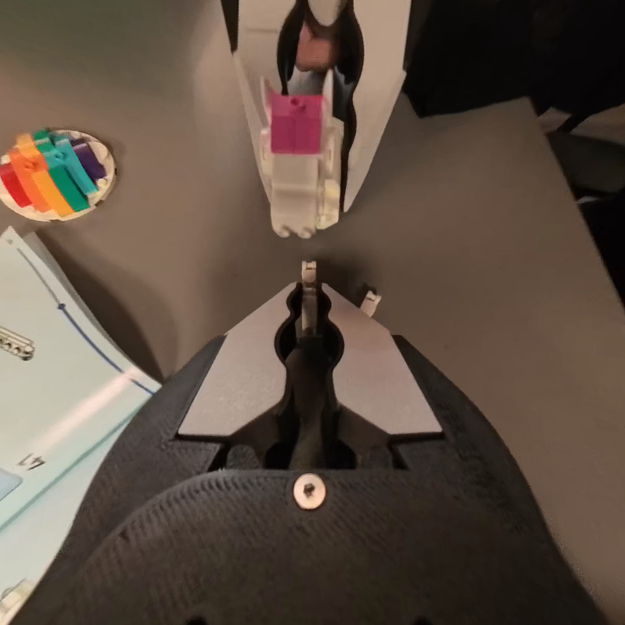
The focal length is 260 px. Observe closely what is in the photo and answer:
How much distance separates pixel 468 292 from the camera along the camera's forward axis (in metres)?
0.166

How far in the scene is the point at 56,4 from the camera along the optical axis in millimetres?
197

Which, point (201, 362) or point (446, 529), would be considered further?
point (201, 362)

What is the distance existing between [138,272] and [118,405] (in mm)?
72

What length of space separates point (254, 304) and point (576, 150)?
50.6 cm

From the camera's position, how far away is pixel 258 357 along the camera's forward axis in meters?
0.086

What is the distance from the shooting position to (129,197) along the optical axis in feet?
0.531

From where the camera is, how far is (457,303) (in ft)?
0.536

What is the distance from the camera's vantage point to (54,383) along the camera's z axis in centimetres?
11.6

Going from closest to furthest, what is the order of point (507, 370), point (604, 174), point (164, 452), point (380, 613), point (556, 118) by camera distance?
point (380, 613), point (164, 452), point (507, 370), point (604, 174), point (556, 118)

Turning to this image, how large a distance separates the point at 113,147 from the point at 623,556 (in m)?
0.372

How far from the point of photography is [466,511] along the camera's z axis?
0.156 feet

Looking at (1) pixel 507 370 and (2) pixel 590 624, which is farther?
(1) pixel 507 370

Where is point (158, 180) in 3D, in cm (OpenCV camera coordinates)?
(-9.8, -8.4, 16.7)

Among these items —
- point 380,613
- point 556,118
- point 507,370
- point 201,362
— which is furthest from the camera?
point 556,118

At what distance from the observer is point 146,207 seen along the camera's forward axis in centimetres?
16.1

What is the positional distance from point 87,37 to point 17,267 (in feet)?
0.616

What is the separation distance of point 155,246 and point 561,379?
0.254 m

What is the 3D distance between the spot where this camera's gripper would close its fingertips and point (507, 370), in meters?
0.125

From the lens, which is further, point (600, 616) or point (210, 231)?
point (210, 231)

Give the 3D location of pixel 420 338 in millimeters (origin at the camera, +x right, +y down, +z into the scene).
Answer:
(64, 15, 155)

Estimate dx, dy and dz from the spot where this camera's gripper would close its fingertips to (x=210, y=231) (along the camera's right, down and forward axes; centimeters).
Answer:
(-6.3, -3.5, 0.9)

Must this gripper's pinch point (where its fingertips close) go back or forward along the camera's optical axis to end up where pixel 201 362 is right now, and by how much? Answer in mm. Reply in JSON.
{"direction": "back", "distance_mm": 68}

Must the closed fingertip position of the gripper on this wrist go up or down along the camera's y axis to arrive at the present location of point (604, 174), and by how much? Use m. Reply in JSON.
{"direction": "up", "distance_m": 0.175}

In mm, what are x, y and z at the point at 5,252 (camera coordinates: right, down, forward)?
(-161, -31, 138)

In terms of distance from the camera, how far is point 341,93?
0.640ft
